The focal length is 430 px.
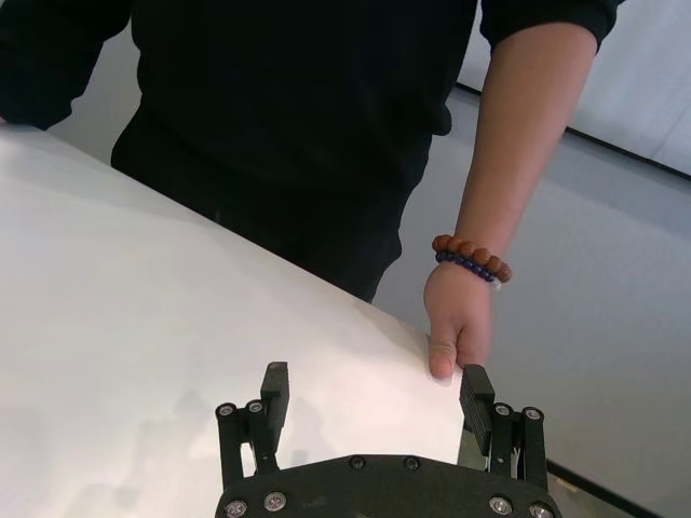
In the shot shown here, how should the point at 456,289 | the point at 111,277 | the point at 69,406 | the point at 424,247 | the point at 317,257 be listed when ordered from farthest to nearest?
the point at 424,247
the point at 317,257
the point at 456,289
the point at 111,277
the point at 69,406

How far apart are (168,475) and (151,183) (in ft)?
1.214

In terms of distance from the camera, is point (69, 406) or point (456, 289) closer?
point (69, 406)

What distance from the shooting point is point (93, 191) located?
0.415 m

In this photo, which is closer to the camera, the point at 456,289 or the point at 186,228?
the point at 456,289

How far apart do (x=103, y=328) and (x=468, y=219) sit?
297 mm

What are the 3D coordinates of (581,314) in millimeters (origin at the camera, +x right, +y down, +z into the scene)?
(683, 154, 1224)

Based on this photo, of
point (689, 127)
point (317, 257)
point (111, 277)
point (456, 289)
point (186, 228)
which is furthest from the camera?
point (689, 127)

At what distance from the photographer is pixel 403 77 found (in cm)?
39.2

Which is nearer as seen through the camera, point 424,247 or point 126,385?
point 126,385

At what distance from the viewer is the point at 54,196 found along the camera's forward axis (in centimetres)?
38.5

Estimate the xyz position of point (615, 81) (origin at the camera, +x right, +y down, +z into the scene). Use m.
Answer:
(0.637, -0.424, 0.992)

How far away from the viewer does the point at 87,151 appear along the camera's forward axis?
1600 mm

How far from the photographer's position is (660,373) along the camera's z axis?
47.70 inches

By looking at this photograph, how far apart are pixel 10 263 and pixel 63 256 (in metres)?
0.034

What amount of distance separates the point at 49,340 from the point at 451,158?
110.5cm

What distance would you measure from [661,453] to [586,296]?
58.0cm

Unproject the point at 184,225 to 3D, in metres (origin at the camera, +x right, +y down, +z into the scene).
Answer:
(-0.161, -0.036, 0.424)

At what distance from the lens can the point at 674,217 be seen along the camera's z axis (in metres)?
1.063

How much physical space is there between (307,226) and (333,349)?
0.185 meters

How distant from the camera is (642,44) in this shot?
95.2cm

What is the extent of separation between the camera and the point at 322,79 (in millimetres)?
385

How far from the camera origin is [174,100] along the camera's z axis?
0.433 meters
